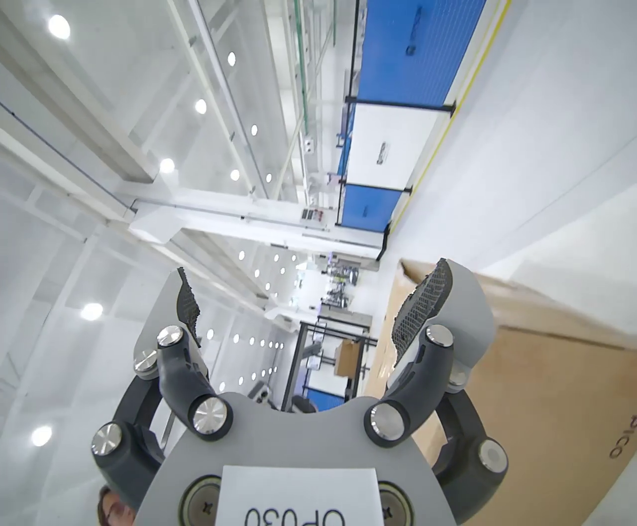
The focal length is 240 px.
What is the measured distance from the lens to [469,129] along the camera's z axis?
6.430 ft

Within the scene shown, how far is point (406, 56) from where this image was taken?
2024 millimetres

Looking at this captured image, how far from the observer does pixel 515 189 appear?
1272 mm

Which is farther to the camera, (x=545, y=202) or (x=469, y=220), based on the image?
(x=469, y=220)

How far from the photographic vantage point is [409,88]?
2.273 metres

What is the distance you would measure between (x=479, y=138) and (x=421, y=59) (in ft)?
3.124

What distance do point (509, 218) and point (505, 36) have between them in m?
1.349

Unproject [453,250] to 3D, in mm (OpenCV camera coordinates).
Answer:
(1298, -64, 1987)

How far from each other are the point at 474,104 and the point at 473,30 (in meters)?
0.570

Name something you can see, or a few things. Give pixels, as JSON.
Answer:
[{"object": "box", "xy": [522, 387]}]

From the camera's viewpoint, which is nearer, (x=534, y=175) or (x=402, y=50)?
(x=534, y=175)

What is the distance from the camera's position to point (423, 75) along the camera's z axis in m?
2.124

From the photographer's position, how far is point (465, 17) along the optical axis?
1652mm

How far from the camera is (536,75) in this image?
1131mm

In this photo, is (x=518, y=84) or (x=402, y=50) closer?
(x=518, y=84)

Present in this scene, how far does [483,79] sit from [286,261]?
654.2 centimetres

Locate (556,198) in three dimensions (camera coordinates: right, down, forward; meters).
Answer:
(1.154, -0.268, 0.972)

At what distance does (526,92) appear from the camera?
1215 millimetres
